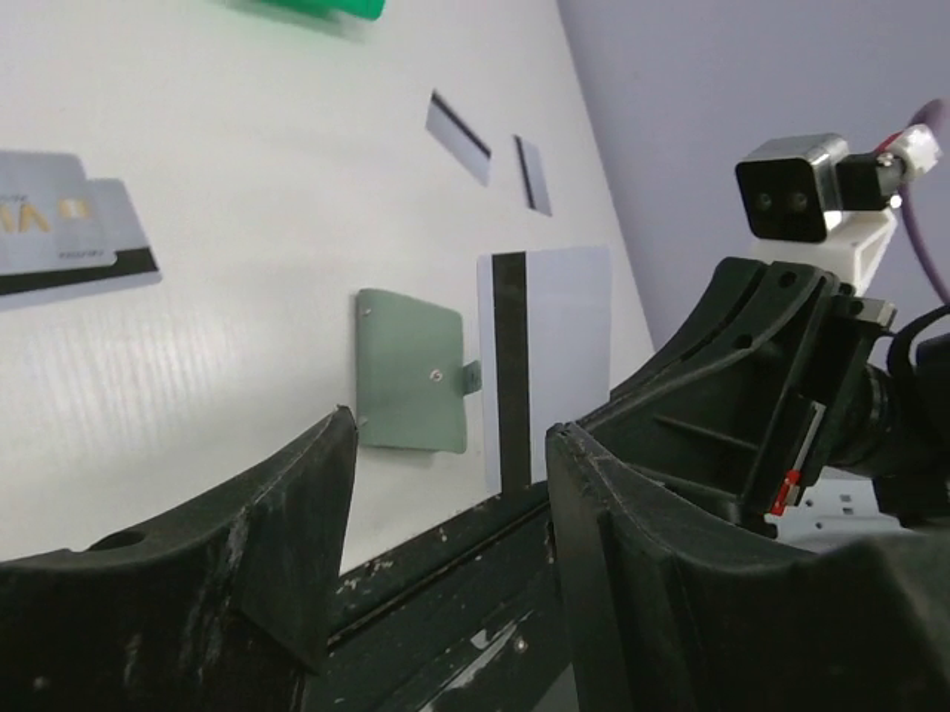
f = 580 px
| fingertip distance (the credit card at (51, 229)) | 0.221 m. |
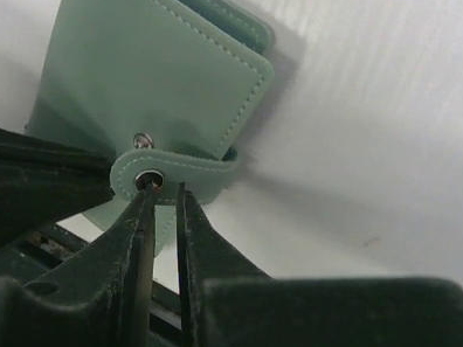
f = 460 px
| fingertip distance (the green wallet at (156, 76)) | 0.040 m. |
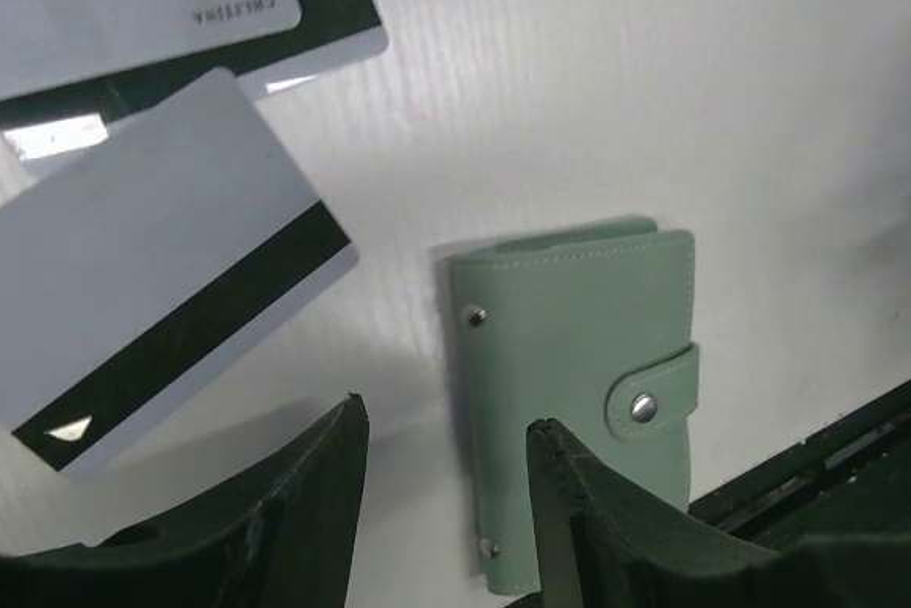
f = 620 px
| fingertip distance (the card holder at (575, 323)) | 0.053 m. |
